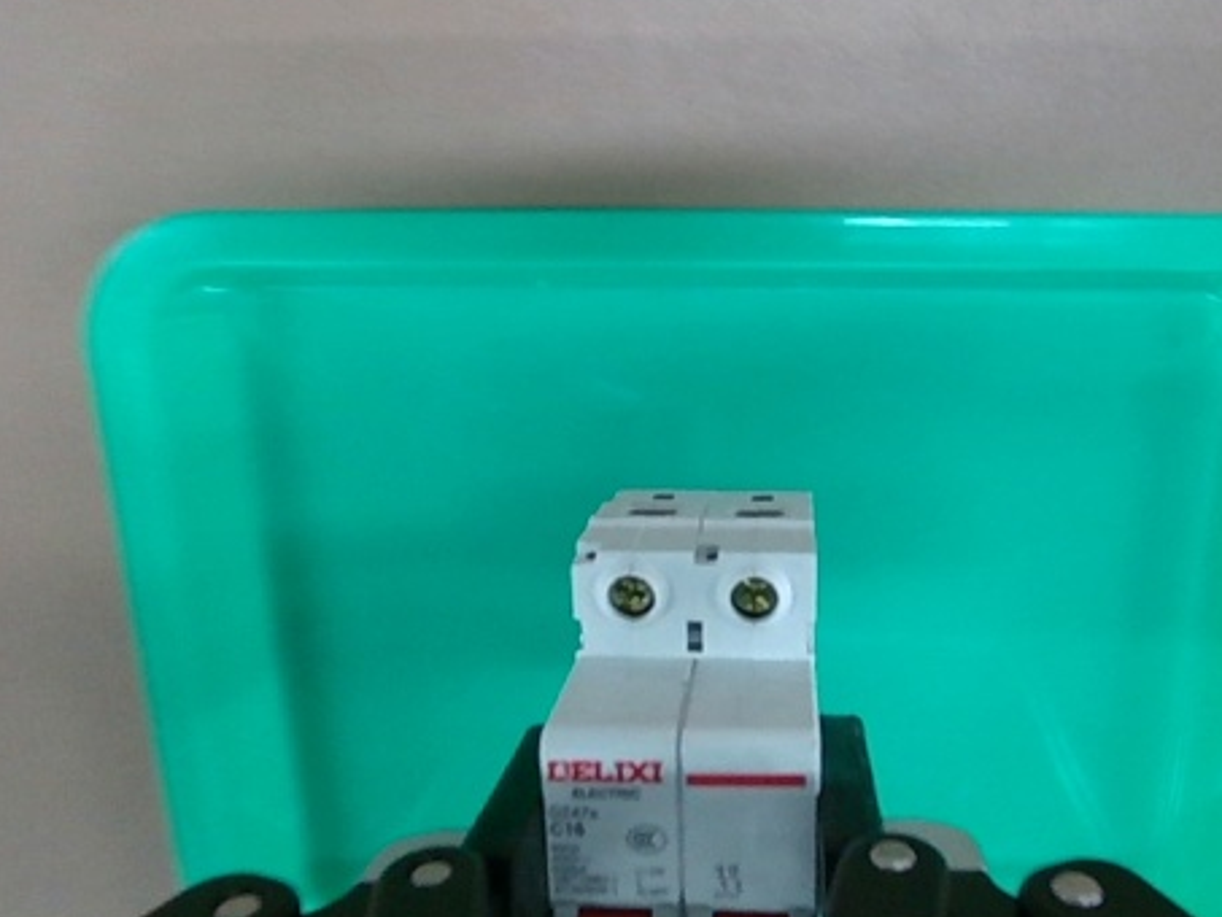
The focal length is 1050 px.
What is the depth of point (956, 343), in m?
0.296
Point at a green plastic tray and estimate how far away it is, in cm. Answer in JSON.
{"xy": [1066, 432], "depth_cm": 30.3}
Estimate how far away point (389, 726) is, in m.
0.329
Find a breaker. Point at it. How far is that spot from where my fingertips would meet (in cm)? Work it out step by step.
Where the fingertips would meet: pixel (690, 775), depth ≈ 16.4 cm
Breaker: pixel (683, 726), depth ≈ 13.8 cm
Ahead = object depth - fingertip depth = 13.8 - 16.4 = -2.6 cm
Right of the fingertips ≈ 0.1 cm
Down from the fingertips ≈ -1.6 cm
Straight-line distance = sqrt(ahead^2 + right^2 + down^2) = sqrt((-2.6)^2 + 0.1^2 + (-1.6)^2) = 3.1 cm
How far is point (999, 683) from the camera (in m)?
0.327
